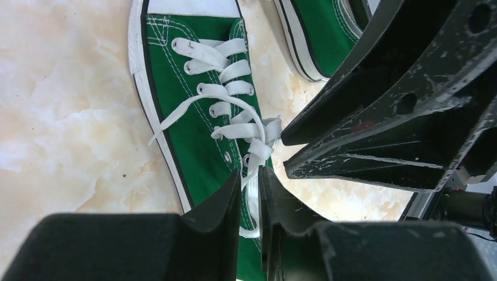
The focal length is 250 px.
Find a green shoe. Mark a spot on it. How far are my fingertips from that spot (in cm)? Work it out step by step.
Where the fingertips would meet: at (252, 173), depth ~ 14.9 cm
Green shoe: at (323, 32), depth ~ 24.2 cm
Ahead = object depth - fingertip depth = 24.2 - 14.9 = 9.3 cm
Right of the fingertips ~ 6.8 cm
Down from the fingertips ~ -12.3 cm
Distance = sqrt(ahead**2 + right**2 + down**2) = sqrt(9.3**2 + 6.8**2 + (-12.3)**2) = 16.9 cm
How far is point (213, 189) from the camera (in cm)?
18.4
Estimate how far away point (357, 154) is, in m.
0.131
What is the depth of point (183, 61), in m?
0.175
